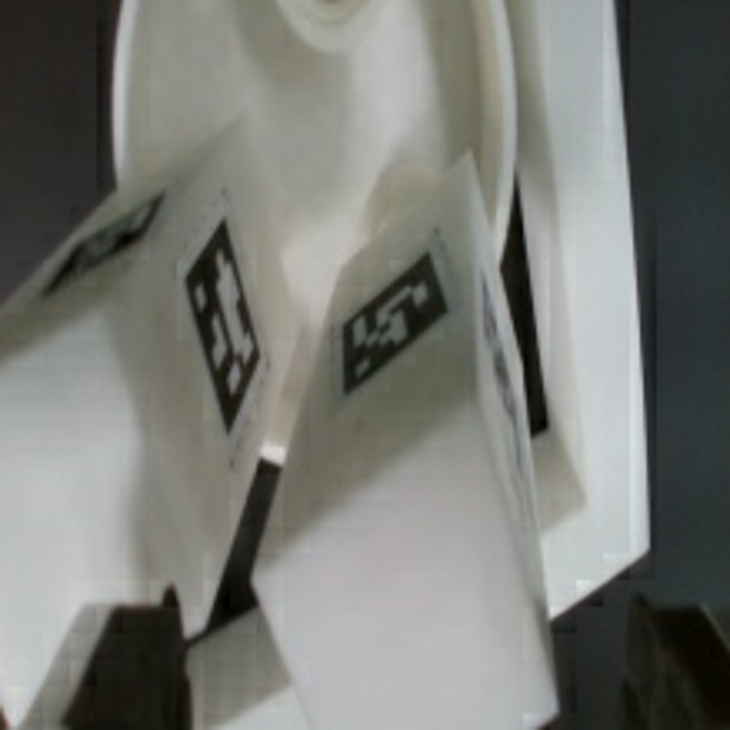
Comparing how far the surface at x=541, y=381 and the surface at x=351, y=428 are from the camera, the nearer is the surface at x=351, y=428.
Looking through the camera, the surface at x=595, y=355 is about 15.6cm away.
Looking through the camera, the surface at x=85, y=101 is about 15.3cm away.
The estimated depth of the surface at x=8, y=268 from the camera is 16.1cm.
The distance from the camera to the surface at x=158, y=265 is 8.7cm.
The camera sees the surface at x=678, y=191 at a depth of 18.0cm.
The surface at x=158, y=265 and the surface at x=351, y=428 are 3.6cm apart.
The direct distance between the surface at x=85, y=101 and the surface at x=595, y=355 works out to 15.5cm.
